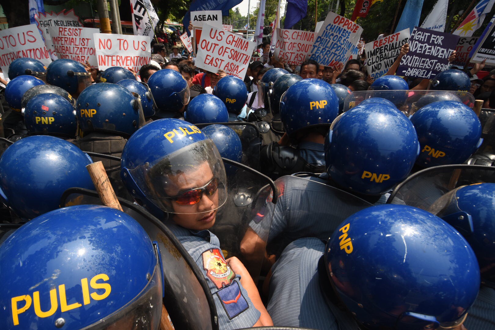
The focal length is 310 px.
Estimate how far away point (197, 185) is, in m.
0.809
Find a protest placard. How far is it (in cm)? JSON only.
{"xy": [224, 52], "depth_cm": 267.5}
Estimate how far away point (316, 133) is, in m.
1.349
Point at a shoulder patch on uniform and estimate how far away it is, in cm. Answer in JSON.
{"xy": [217, 268], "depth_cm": 73.1}
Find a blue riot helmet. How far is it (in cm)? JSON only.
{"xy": [174, 168], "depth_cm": 80.0}
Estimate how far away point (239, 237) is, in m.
0.944
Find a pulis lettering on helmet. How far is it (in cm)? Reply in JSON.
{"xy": [62, 298], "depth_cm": 52.9}
